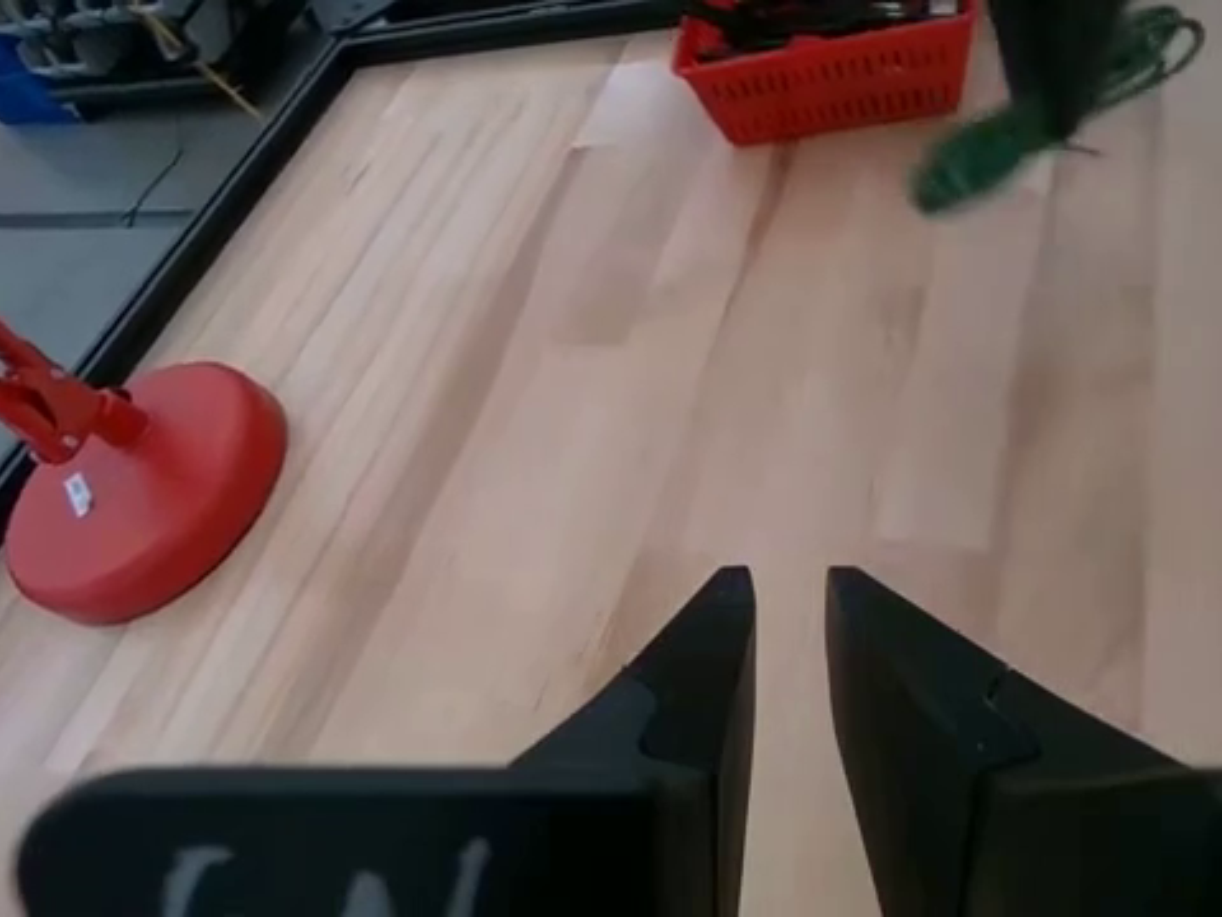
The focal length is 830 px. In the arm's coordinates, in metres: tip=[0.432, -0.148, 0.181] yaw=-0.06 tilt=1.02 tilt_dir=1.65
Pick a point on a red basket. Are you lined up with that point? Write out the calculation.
Red basket: at (828, 85)
Spot straight below the gripper: (893, 884)
Offset right in the image ≈ 0.019 m (measured parallel to the ground, though from here the point appears left of the landing spot)
Offset up in the image ≈ 0.355 m
Image right, in the arm's axes = (cos(yaw), sin(yaw)) = (cos(-0.06), sin(-0.06)) = (0.998, -0.060)
Image up, in the arm's axes = (-sin(yaw), cos(yaw)) = (0.060, 0.998)
Move = offset right × image right + offset up × image up = 0.019 × (0.998, -0.060) + 0.355 × (0.060, 0.998) = (0.040, 0.353) m
Target = tip + move = (0.432, -0.148) + (0.040, 0.353) = (0.472, 0.205) m
Distance to move = √(0.040² + 0.353²) = 0.355 m
Lined up (within 0.02 m)? 0.355 ≥ 0.02, so no
